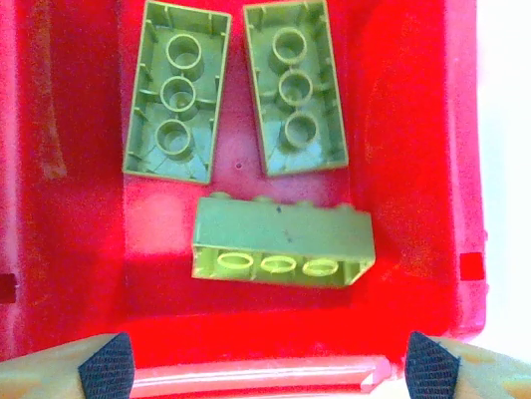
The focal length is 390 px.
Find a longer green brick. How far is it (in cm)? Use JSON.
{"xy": [257, 240], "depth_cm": 13.2}
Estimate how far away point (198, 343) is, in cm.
13.9
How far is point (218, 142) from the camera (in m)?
0.161
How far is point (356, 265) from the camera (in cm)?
14.0
